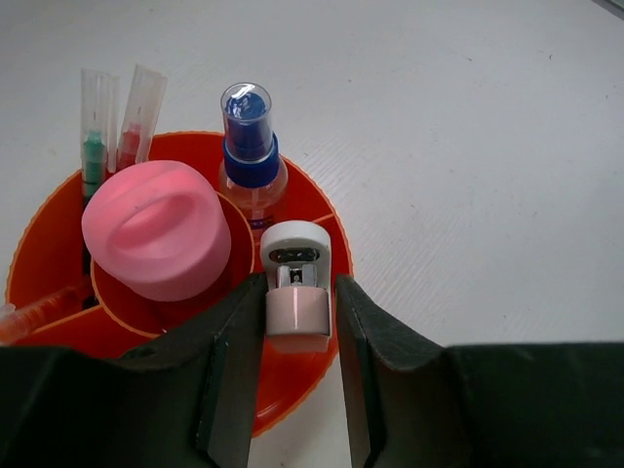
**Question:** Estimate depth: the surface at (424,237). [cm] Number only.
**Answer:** 28.9

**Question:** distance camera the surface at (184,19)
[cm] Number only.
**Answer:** 33.8

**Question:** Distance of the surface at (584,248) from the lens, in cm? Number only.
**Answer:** 30.1

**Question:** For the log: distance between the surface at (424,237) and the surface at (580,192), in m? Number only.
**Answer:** 0.150

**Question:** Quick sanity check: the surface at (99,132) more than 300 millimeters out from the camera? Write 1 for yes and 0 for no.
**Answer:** 0

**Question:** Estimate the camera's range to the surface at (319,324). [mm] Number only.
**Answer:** 128

